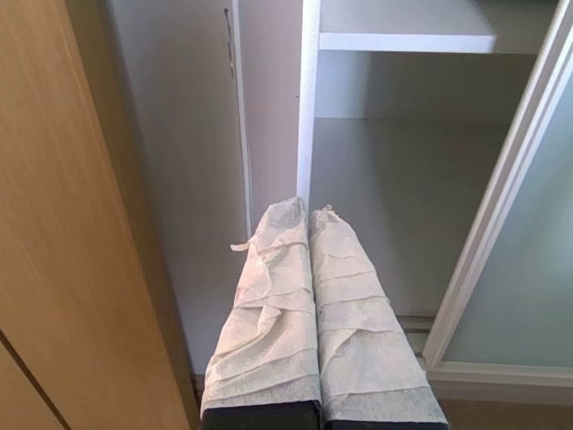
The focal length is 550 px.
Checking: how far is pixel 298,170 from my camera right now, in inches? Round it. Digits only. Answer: 18
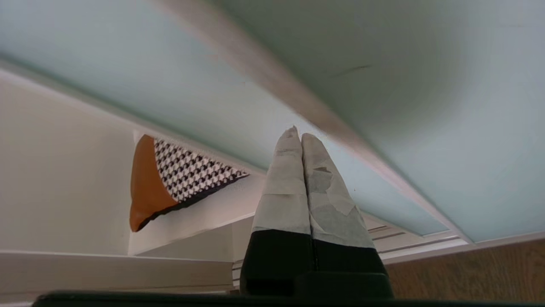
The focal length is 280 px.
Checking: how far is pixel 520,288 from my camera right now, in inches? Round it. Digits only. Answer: 27
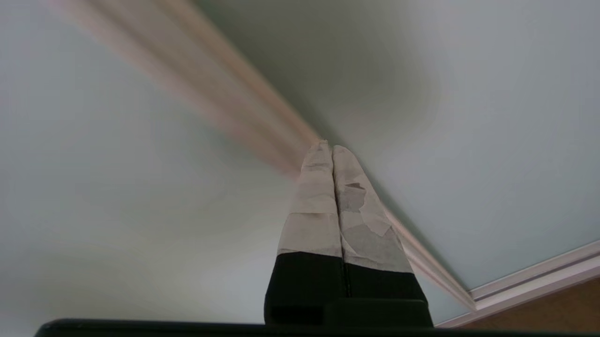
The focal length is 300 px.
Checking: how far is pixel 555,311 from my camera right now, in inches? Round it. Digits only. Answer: 29
